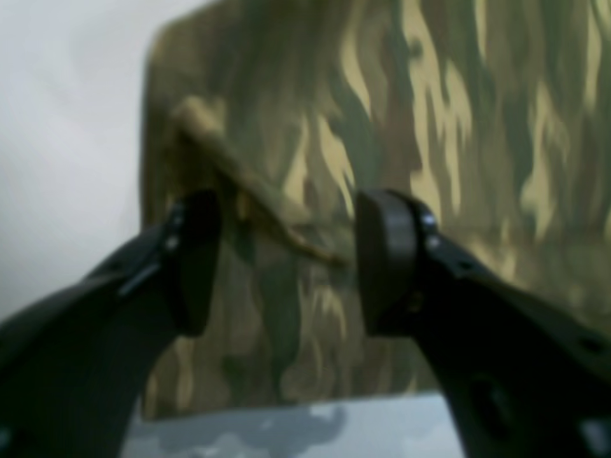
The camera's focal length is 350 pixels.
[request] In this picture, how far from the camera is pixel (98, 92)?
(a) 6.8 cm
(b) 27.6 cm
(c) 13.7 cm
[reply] (c) 13.7 cm
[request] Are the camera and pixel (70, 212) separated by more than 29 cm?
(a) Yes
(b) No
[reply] (b) No
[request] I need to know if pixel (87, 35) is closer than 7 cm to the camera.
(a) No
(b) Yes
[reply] (a) No
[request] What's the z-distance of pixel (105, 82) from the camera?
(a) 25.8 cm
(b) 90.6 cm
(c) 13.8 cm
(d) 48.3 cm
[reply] (c) 13.8 cm
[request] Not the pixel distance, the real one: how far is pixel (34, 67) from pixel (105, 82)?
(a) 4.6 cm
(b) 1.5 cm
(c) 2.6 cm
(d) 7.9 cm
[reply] (c) 2.6 cm
